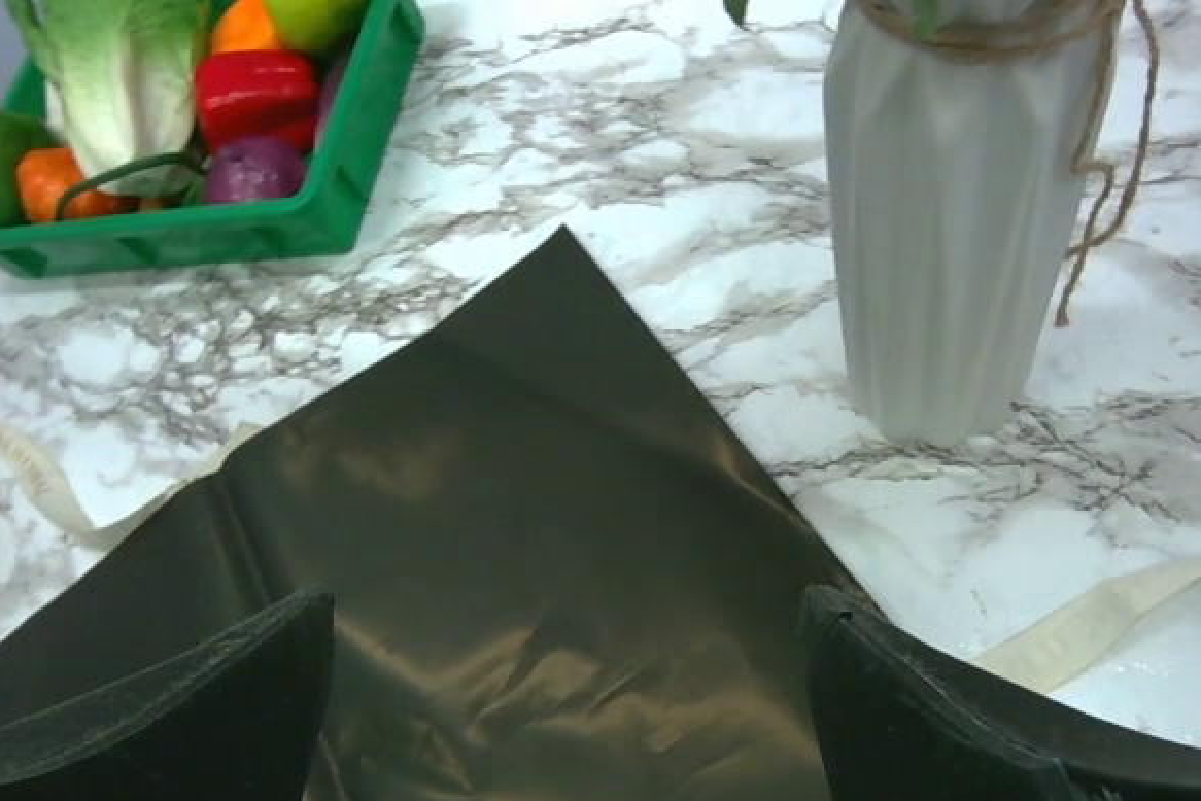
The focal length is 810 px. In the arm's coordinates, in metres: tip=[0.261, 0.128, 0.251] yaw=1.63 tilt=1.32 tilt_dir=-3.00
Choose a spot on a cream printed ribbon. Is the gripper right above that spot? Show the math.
Cream printed ribbon: pixel (1074, 639)
Where the gripper would land: (754, 760)
Offset right in the image ≈ 0.136 m
Offset up in the image ≈ 0.040 m
Image right, in the arm's axes = (cos(yaw), sin(yaw)) = (cos(1.63), sin(1.63)) = (-0.059, 0.998)
Image up, in the arm's axes = (-sin(yaw), cos(yaw)) = (-0.998, -0.059)
Move = offset right * image right + offset up * image up = 0.136 * (-0.059, 0.998) + 0.040 * (-0.998, -0.059) = (-0.048, 0.133) m
Goal = tip + move = (0.261, 0.128) + (-0.048, 0.133) = (0.213, 0.261) m
Length of the move = sqrt((-0.048)^2 + 0.133^2) = 0.141 m
Lined up (within 0.02 m)? 0.141 >= 0.02, so no
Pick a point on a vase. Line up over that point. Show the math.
Vase: pixel (954, 184)
Where the gripper would land: (754, 760)
Offset right in the image ≈ 0.095 m
Offset up in the image ≈ 0.130 m
Image right, in the arm's axes = (cos(yaw), sin(yaw)) = (cos(1.63), sin(1.63)) = (-0.059, 0.998)
Image up, in the arm's axes = (-sin(yaw), cos(yaw)) = (-0.998, -0.059)
Move = offset right * image right + offset up * image up = 0.095 * (-0.059, 0.998) + 0.130 * (-0.998, -0.059) = (-0.135, 0.087) m
Goal = tip + move = (0.261, 0.128) + (-0.135, 0.087) = (0.126, 0.215) m
Length of the move = sqrt((-0.135)^2 + 0.087^2) = 0.161 m
Already lined up (within 0.02 m)? 0.161 >= 0.02, so no
